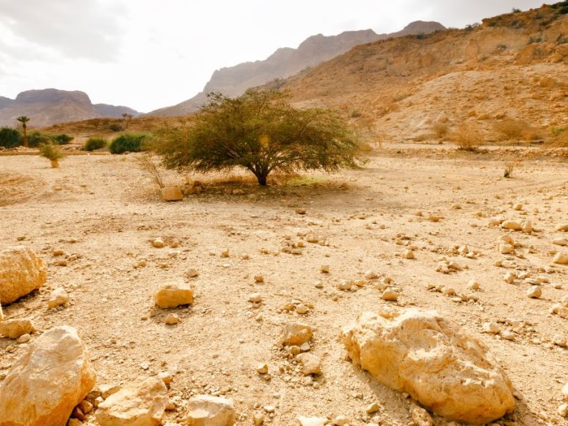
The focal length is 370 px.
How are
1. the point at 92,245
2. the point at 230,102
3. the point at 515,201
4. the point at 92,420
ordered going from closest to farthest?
the point at 92,420 < the point at 92,245 < the point at 515,201 < the point at 230,102

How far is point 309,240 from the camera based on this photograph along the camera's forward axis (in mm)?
5539

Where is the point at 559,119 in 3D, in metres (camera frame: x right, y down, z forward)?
(18.03, -6.10, 23.59)

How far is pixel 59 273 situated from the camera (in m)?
4.22

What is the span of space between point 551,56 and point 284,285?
1669 inches

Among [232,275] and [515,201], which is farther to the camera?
[515,201]

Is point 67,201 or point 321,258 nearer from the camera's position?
point 321,258

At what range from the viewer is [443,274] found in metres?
4.24

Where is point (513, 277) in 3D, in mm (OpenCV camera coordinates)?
(2512, 704, 3956)

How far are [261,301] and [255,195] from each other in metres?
6.30

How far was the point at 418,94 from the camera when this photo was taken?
36413mm

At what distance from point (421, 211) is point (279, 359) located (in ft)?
20.0

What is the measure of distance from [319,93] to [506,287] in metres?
57.2

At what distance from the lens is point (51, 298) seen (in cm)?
350

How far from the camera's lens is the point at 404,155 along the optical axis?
20.5m

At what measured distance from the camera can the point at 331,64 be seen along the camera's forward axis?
6748cm

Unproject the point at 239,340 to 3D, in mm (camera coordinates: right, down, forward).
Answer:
(-341, 986, 2856)

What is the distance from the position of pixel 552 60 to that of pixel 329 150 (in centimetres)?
3427

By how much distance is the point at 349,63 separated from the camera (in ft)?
213

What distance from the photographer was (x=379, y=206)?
8.54 meters

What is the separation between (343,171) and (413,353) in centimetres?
1331

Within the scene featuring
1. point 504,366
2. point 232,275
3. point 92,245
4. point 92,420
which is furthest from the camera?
point 92,245

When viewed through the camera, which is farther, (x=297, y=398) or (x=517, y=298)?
(x=517, y=298)
